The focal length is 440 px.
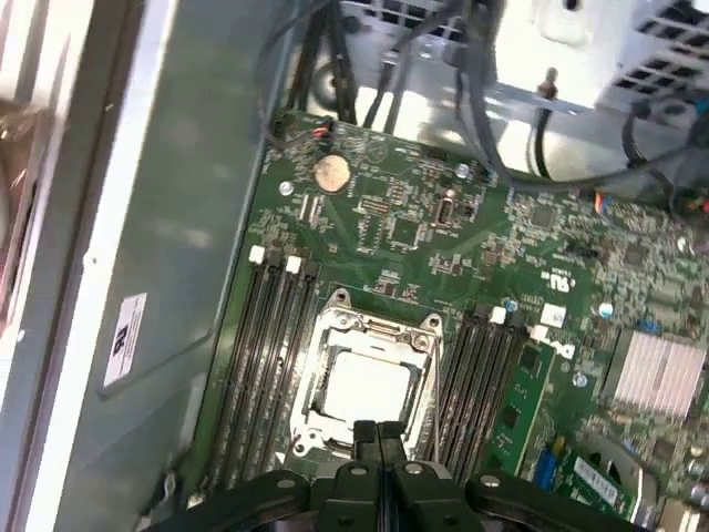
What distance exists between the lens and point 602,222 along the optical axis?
0.252 m

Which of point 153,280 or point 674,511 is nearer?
point 153,280

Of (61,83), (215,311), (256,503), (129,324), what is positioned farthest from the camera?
(61,83)

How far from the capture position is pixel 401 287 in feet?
0.837

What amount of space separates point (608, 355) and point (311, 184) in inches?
7.89

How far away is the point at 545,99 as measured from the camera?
171 millimetres

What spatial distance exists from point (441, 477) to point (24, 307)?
110 mm

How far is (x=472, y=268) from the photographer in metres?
0.254

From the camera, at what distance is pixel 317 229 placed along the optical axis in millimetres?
254

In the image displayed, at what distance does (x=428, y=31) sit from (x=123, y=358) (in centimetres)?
22.2

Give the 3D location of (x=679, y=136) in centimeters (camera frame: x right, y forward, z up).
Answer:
(19.9, 26.3, 8.1)

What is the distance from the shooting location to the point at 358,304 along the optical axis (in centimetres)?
25.6

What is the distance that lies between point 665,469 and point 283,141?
0.294m

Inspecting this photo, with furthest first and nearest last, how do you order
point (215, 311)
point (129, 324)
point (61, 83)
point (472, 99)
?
point (61, 83) > point (215, 311) > point (472, 99) > point (129, 324)

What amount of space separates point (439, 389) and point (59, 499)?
7.57 inches

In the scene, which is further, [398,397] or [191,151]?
[398,397]

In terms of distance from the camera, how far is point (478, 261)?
0.833 feet

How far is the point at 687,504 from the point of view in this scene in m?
0.257

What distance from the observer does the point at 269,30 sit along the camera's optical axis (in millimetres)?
207

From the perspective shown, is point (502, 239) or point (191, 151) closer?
point (191, 151)

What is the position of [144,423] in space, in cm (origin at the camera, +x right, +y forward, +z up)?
(-8.8, 18.6, -6.5)

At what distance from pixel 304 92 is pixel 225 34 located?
0.351 ft

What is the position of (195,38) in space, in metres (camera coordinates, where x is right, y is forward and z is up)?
(-0.047, 0.131, 0.070)
